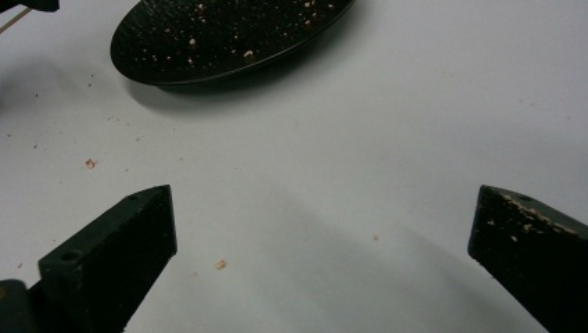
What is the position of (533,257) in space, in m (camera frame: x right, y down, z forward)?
(0.054, 0.021, 0.068)

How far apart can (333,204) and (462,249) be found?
0.054m

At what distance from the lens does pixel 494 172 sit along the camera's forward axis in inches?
5.14

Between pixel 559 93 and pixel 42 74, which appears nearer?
pixel 559 93

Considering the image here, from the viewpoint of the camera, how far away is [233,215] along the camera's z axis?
0.488 ft

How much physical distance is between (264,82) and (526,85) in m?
0.149

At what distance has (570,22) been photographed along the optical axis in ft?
0.560

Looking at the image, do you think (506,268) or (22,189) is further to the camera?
(22,189)

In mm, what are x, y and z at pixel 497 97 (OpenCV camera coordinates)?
(104, -35, 153)

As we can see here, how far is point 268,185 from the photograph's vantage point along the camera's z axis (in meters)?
0.155

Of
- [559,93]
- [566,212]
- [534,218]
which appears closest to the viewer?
[534,218]

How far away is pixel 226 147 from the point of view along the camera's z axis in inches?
6.96

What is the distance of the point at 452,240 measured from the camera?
0.118 m

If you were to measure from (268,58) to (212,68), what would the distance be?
41 mm

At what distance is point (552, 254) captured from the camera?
0.063 meters

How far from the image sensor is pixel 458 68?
0.171 m

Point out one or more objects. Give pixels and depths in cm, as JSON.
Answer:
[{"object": "plate", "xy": [222, 35], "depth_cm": 23.5}]

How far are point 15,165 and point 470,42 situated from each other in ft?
1.039
